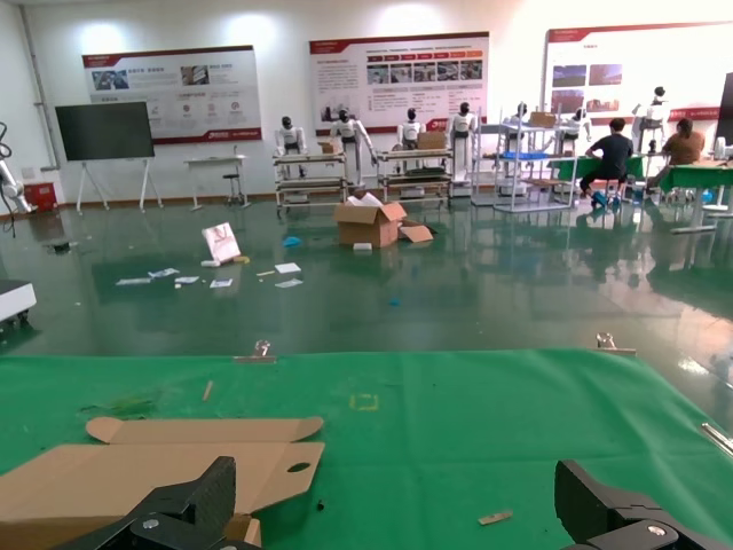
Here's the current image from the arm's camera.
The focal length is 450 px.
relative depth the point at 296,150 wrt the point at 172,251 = 2.6 metres
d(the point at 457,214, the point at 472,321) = 3.5 metres
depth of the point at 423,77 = 7.1 metres
